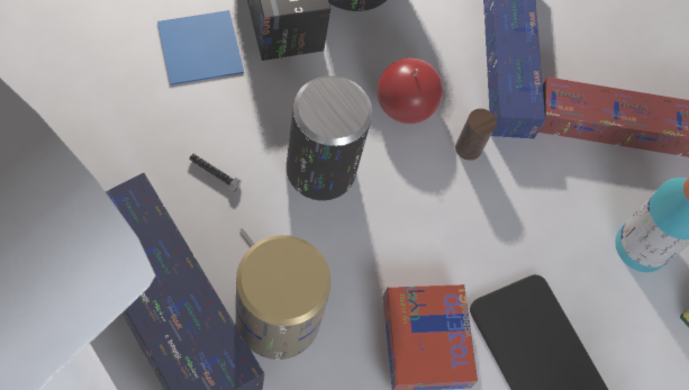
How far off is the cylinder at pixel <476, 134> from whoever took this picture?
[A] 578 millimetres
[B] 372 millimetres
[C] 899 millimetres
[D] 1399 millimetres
[C] 899 millimetres
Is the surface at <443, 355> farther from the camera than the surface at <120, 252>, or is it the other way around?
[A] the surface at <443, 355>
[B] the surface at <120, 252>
[A] the surface at <443, 355>
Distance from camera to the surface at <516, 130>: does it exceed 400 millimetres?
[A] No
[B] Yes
[B] Yes
